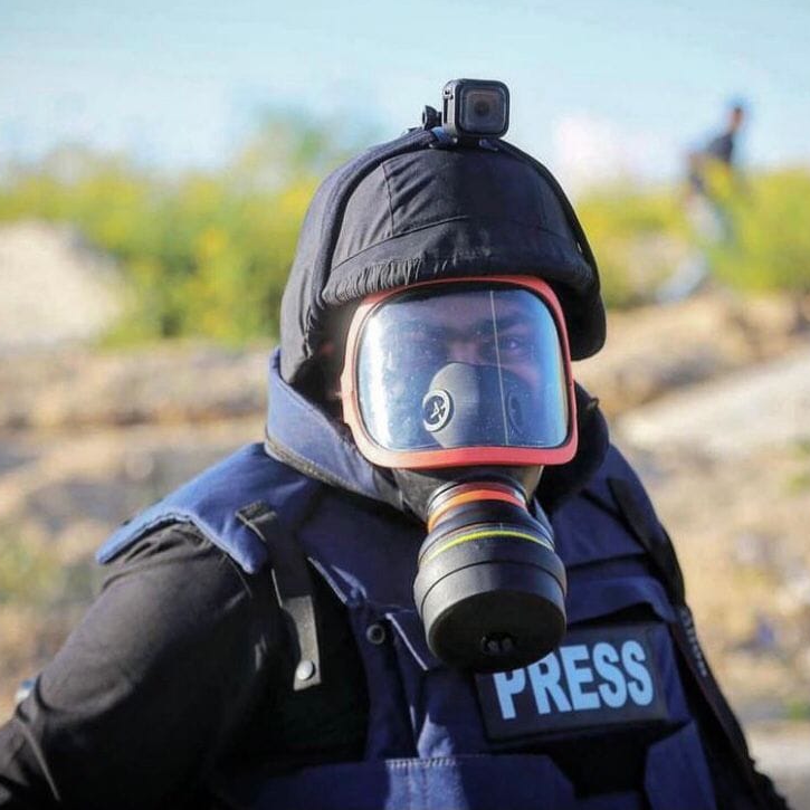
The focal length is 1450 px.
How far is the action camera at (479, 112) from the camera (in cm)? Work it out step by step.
Edges: (441, 109), (509, 109)
Real span: about 9.7 cm
Apparent span = 509 - 441 = 68 px
Depth = focal length * real span / apparent span = 1450 * 9.7 / 68 = 206.8 cm
